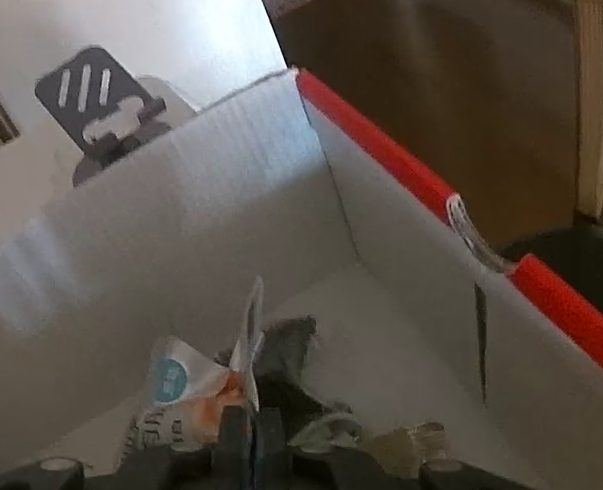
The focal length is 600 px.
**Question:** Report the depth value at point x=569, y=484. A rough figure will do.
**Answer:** About 172 millimetres from the camera.

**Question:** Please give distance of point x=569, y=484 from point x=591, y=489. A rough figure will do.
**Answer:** I get 17 millimetres.

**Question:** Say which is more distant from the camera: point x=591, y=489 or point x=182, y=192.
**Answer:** The more distant is point x=182, y=192.

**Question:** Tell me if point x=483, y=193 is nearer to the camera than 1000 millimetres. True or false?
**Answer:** False.

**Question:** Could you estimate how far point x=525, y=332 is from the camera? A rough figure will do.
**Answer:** It's roughly 150 millimetres from the lens.

